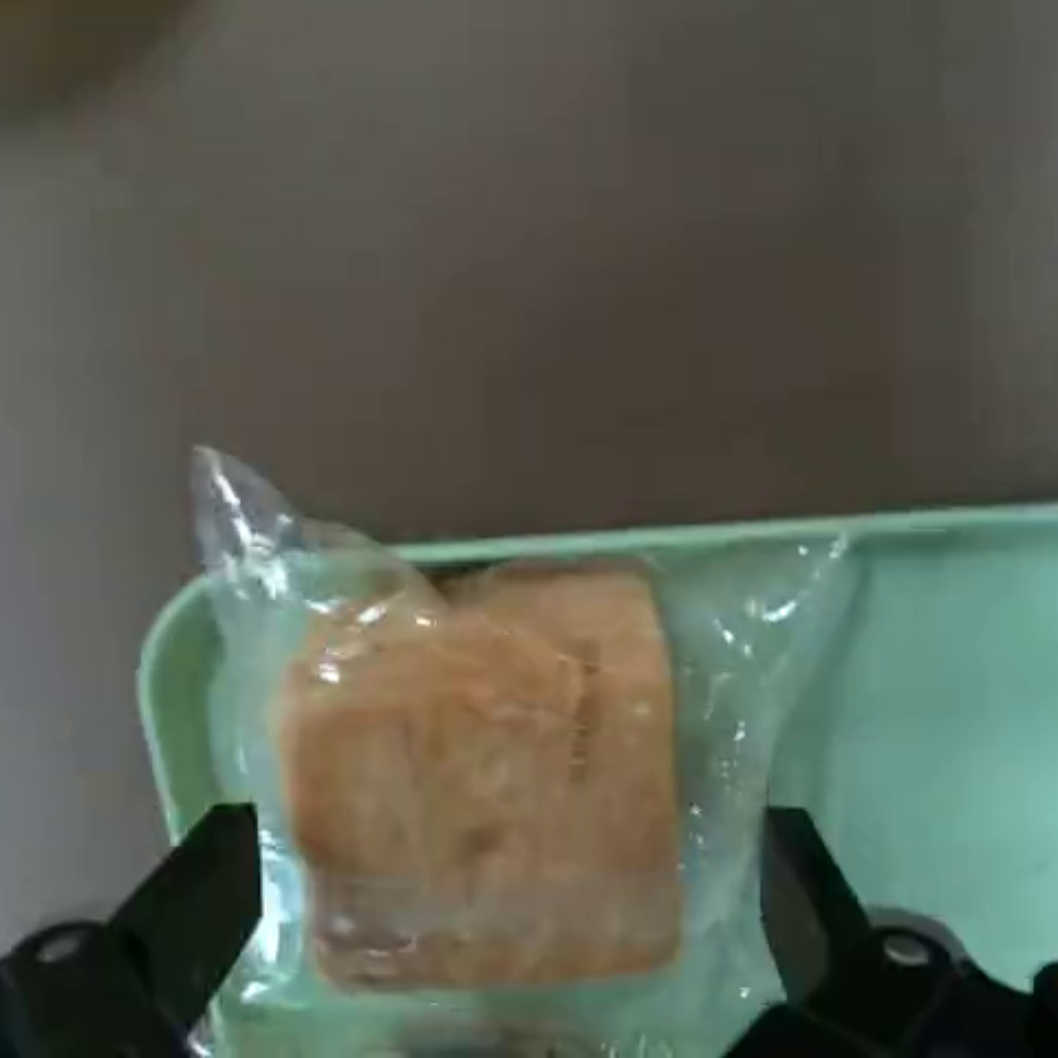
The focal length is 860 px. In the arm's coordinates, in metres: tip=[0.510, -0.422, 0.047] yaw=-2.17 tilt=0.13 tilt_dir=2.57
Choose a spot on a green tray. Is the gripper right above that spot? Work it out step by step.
Green tray: pixel (1021, 754)
Going straight down, the gripper lands at: (516, 818)
Offset right in the image ≈ 0.118 m
Offset up in the image ≈ -0.013 m, ignoring height (the point only appears above the landing spot because of the viewpoint)
Image right, in the arm's axes = (cos(yaw), sin(yaw)) = (cos(-2.17), sin(-2.17)) = (-0.564, -0.826)
Image up, in the arm's axes = (-sin(yaw), cos(yaw)) = (0.826, -0.564)
Move = offset right × image right + offset up × image up = 0.118 × (-0.564, -0.826) + (-0.013) × (0.826, -0.564) = (-0.077, -0.090) m
Target = tip + move = (0.510, -0.422) + (-0.077, -0.090) = (0.433, -0.512) m
Length of the move = √((-0.077)² + (-0.090)²) = 0.118 m
Lined up (within 0.02 m)? 0.118 ≥ 0.02, so no
